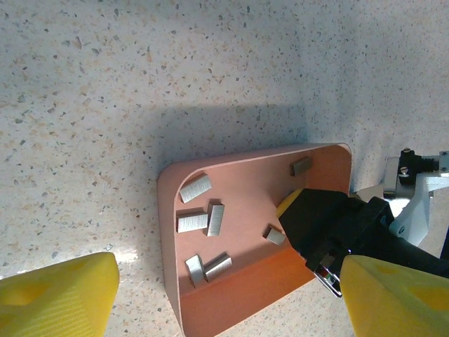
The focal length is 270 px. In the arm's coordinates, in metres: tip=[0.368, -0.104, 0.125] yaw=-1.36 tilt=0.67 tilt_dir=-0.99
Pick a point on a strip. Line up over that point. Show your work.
Strip: at (200, 185)
Going straight down, the gripper lands at: (128, 186)
Error right in the image: about 0.052 m
Error up in the image: about -0.008 m
Image right, in the arm's axes = (cos(yaw), sin(yaw)) = (cos(-1.36), sin(-1.36)) = (0.209, -0.978)
Image up, in the arm's axes = (-sin(yaw), cos(yaw)) = (0.978, 0.209)
Move = error right * image right + error up * image up = 0.052 * (0.209, -0.978) + (-0.008) * (0.978, 0.209) = (0.003, -0.053) m
New position = tip + move = (0.368, -0.104) + (0.003, -0.053) = (0.371, -0.157) m
Length of the move = sqrt(0.003^2 + (-0.053)^2) = 0.053 m
Lined up before moving (within 0.02 m)? 0.053 >= 0.02, so no
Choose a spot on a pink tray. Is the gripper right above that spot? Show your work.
Pink tray: at (251, 182)
Going straight down, the gripper lands at: (128, 186)
Error right in the image: about 0.106 m
Error up in the image: about -0.016 m
Image right, in the arm's axes = (cos(yaw), sin(yaw)) = (cos(-1.36), sin(-1.36)) = (0.209, -0.978)
Image up, in the arm's axes = (-sin(yaw), cos(yaw)) = (0.978, 0.209)
Move = error right * image right + error up * image up = 0.106 * (0.209, -0.978) + (-0.016) * (0.978, 0.209) = (0.007, -0.107) m
New position = tip + move = (0.368, -0.104) + (0.007, -0.107) = (0.375, -0.211) m
Length of the move = sqrt(0.007^2 + (-0.107)^2) = 0.107 m
Lined up (within 0.02 m)? 0.107 >= 0.02, so no
